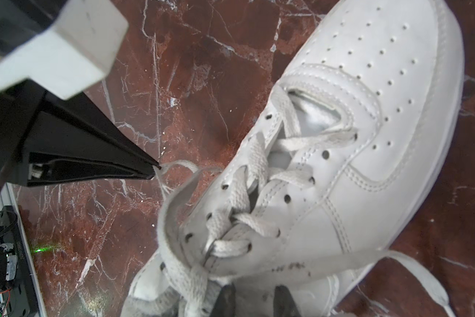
Determine the left-right offset of the white sneaker from the fingertips. Roughly is fine. Answer in a sentence.
For the fingers to line up with the white sneaker, the hand should shift 3 centimeters right.
Tool tip moves 1.8 centimeters along its heading. Still short of the white sneaker afterwards? True or false?
True.
